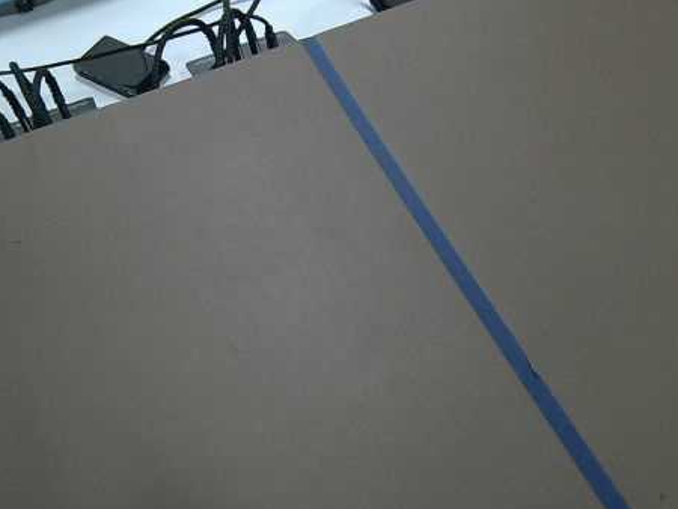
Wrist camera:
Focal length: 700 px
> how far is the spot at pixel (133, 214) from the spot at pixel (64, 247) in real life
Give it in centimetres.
approximately 4.3 cm
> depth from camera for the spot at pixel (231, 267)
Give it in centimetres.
approximately 37.8 cm
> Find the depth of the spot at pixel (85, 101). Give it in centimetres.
approximately 56.2 cm
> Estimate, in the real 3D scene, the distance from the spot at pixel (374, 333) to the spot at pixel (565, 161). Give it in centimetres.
approximately 16.1 cm
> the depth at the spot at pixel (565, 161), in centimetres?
approximately 42.1 cm
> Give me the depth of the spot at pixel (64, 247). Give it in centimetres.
approximately 38.3 cm
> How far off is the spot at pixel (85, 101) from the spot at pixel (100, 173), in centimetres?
approximately 18.0 cm
